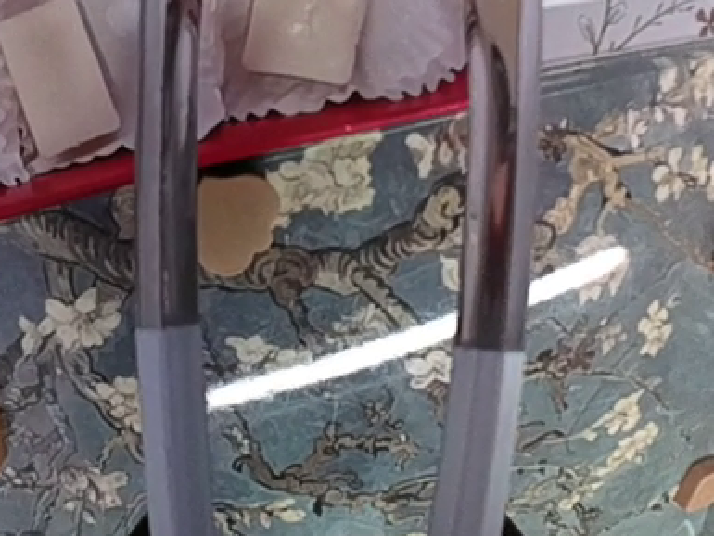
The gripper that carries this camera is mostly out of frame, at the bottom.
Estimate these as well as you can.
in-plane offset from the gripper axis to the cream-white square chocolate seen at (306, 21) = left by 5 mm, up by 60 mm
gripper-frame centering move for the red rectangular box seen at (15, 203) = left by 63 mm, up by 34 mm
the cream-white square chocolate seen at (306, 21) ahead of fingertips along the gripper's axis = 90 mm
